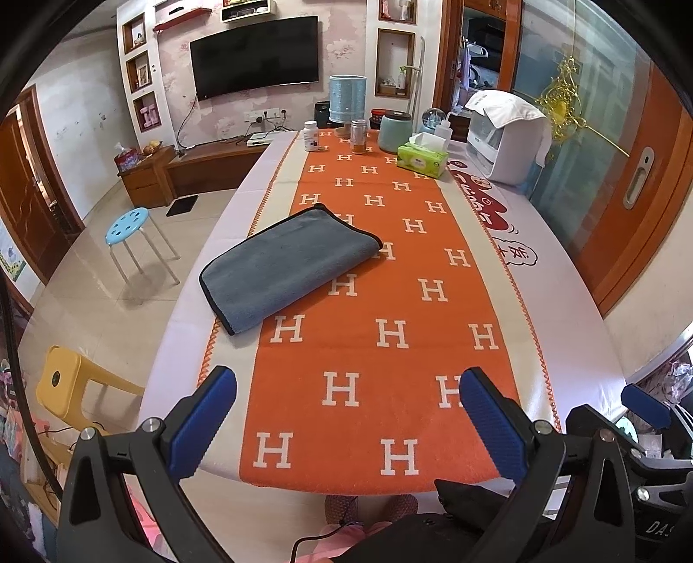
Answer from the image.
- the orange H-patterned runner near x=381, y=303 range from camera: 406 mm
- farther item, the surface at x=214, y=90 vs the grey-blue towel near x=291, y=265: The surface at x=214, y=90
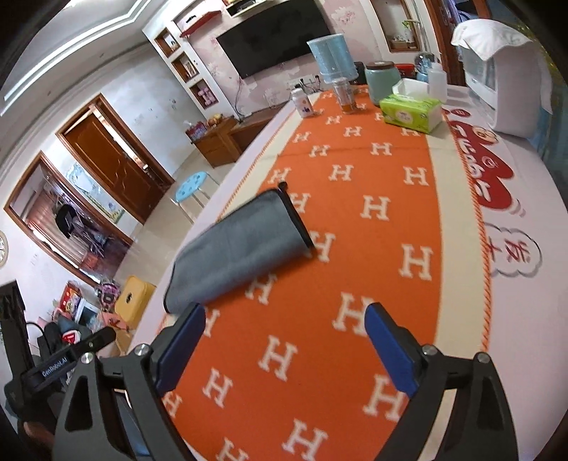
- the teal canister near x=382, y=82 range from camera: 432 mm
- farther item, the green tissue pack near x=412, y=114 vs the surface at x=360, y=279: The green tissue pack near x=412, y=114
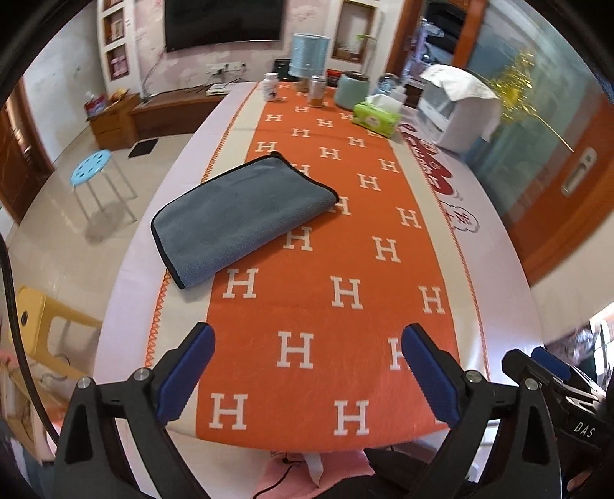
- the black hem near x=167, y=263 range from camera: 286 mm
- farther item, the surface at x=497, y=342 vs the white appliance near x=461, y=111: The white appliance near x=461, y=111
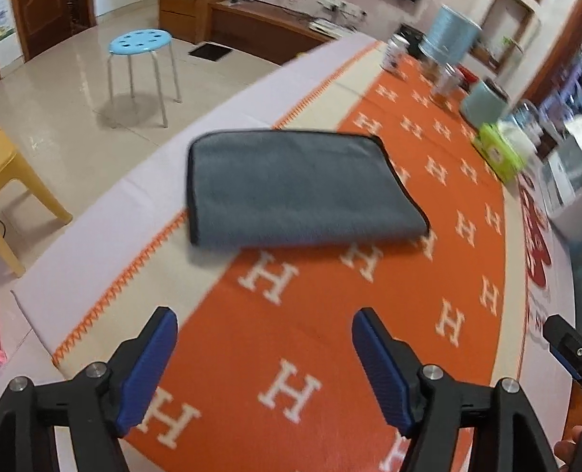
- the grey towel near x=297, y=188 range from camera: 345 mm
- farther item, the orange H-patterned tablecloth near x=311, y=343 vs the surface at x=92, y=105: The surface at x=92, y=105
